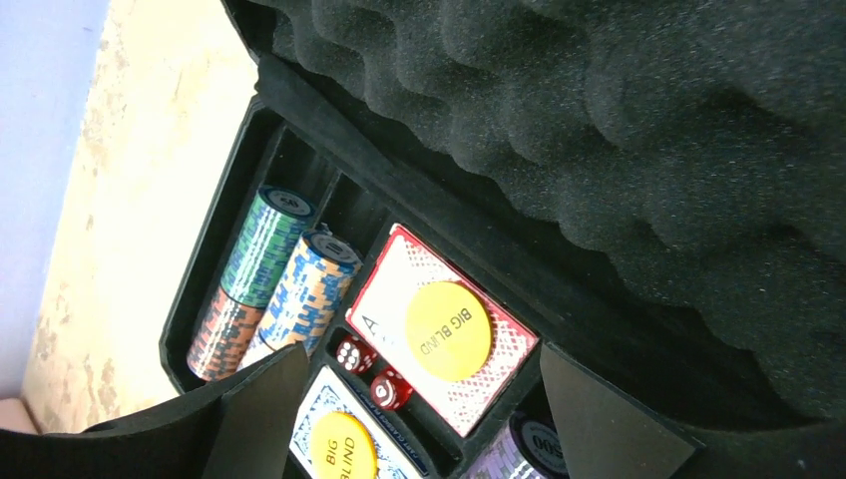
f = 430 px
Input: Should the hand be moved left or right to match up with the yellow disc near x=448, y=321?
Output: Right
